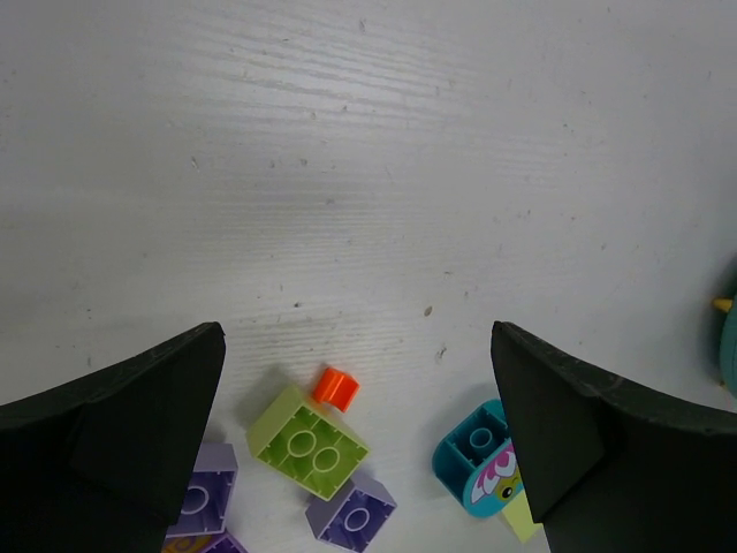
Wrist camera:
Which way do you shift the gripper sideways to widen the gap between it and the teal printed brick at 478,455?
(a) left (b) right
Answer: a
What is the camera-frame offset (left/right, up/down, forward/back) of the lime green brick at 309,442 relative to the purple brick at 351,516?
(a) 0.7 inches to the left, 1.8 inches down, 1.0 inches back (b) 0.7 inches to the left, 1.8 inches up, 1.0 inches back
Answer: b
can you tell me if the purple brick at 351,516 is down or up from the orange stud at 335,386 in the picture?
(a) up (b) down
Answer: b
